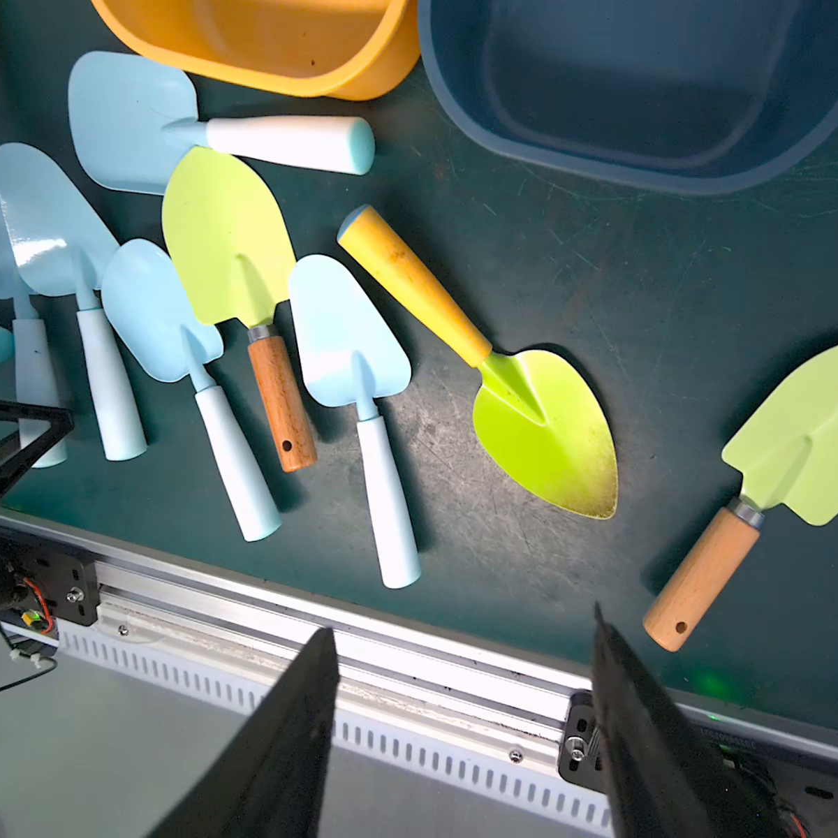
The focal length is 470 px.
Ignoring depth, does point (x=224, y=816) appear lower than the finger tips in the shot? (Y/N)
Y
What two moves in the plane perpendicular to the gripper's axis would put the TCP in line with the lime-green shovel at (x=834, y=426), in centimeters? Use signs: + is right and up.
19.3, -3.6
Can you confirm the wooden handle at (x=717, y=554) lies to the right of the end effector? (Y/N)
Y
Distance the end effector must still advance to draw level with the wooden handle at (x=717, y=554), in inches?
5.4
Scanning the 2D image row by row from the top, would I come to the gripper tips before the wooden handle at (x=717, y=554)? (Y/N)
N
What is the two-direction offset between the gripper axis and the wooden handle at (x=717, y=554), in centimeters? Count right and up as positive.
14.0, -10.3
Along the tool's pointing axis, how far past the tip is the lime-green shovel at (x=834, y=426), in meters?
0.154
